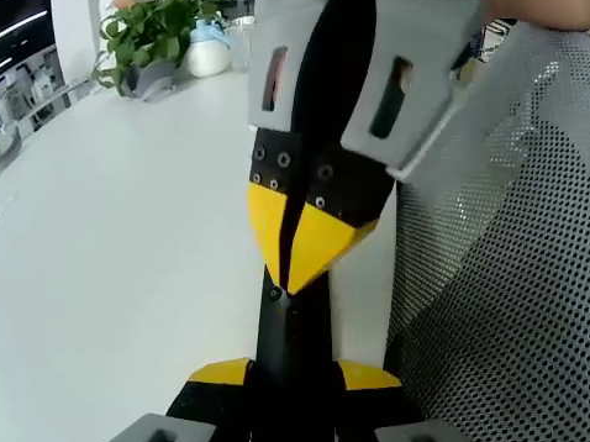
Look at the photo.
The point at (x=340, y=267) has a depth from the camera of 164 mm.
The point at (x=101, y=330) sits 129 mm from the camera.
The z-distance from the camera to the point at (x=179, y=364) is 120 mm.
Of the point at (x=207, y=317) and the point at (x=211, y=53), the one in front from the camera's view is the point at (x=207, y=317).
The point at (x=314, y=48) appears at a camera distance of 79 mm.
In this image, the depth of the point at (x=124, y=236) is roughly 188 mm.
